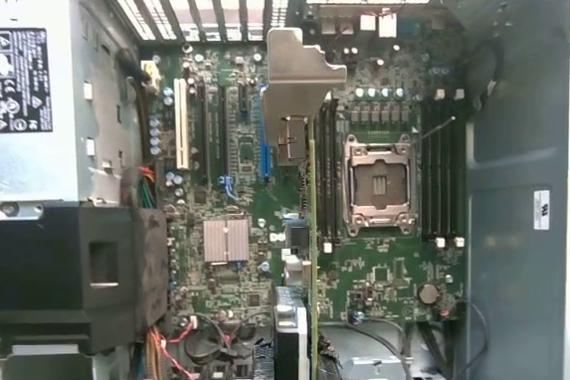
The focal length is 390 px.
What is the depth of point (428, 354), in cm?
43.1
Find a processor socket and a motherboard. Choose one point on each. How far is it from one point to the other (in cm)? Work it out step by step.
Processor socket: pixel (378, 176), depth ≈ 39.9 cm
Motherboard: pixel (389, 129), depth ≈ 39.8 cm
Gap in the image plane ≈ 4.9 cm
Depth gap = 39.9 - 39.8 = 0.1 cm
Distance = √(gap in the image plane² + depth gap²) = √(4.9² + 0.1²) = 4.9 cm
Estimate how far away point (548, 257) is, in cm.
28.8
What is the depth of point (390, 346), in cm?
34.8
